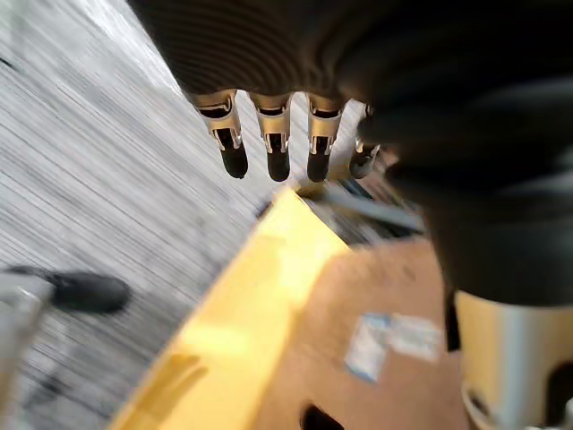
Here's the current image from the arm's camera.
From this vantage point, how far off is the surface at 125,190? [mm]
About 519 mm.
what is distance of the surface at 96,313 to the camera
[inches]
About 18.7 in.
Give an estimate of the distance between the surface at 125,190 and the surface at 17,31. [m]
About 0.331 m.
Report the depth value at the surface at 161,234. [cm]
About 54.0 cm.
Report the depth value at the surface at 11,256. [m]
About 0.430 m.
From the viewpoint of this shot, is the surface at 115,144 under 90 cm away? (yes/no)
Yes.
